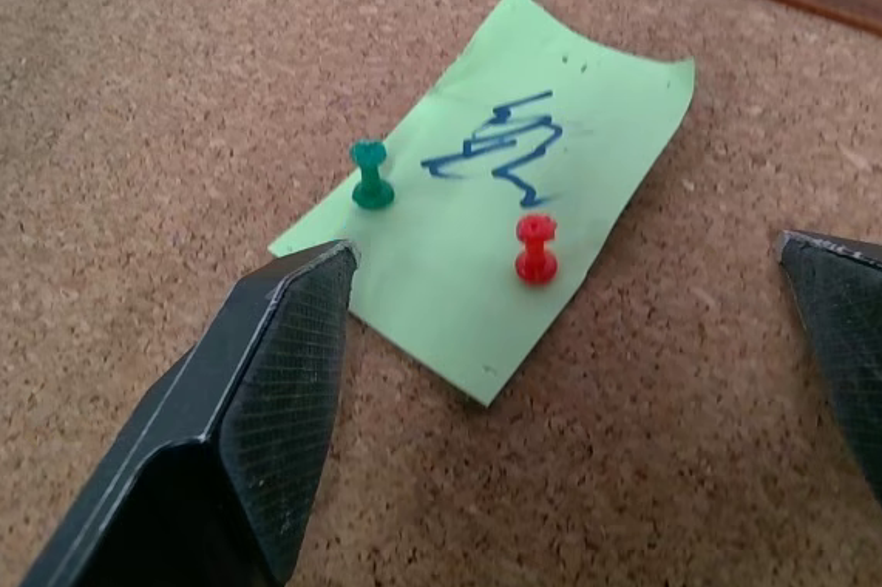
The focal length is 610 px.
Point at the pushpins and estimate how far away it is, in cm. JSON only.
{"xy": [536, 244], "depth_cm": 10.3}
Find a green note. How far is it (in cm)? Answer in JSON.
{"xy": [490, 189], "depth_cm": 11.9}
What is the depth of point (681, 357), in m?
0.10
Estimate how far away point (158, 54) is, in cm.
14.9
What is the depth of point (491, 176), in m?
0.12
